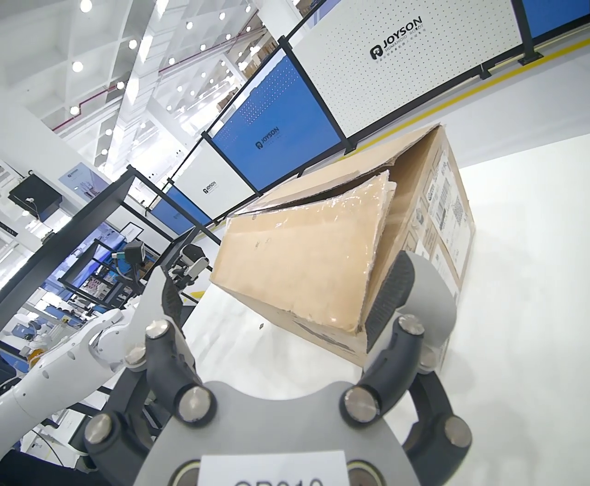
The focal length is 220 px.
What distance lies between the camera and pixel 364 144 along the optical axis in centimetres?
220.3

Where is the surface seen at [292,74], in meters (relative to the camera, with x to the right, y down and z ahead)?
(0.069, -1.581, 1.985)

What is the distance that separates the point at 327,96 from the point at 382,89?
0.494m

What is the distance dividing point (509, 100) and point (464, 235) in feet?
5.706

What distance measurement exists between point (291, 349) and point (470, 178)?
0.417 m

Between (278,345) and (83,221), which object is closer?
(278,345)

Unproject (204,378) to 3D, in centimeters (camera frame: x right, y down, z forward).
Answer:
(-18.3, 30.2, 50.4)

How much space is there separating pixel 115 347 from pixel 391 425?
0.480 m

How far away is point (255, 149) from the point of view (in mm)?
2746

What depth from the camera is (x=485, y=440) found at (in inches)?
6.82

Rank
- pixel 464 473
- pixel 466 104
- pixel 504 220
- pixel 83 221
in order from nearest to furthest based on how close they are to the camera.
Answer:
pixel 464 473 → pixel 504 220 → pixel 83 221 → pixel 466 104

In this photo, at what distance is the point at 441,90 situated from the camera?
172.9cm

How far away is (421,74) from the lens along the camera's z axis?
1691 mm

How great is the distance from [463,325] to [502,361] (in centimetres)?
4.7

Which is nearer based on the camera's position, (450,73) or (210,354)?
(210,354)

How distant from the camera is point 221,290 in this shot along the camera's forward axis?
73.8cm

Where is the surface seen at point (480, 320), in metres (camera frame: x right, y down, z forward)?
(0.212, 0.082, 0.231)

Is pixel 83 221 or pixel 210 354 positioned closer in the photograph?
pixel 210 354

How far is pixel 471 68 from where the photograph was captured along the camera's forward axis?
1.541 meters

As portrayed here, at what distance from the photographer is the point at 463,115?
4.699ft

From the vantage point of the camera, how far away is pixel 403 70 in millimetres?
1709

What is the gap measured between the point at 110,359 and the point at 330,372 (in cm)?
41.6

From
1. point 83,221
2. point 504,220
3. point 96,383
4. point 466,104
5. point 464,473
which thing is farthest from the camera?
point 466,104
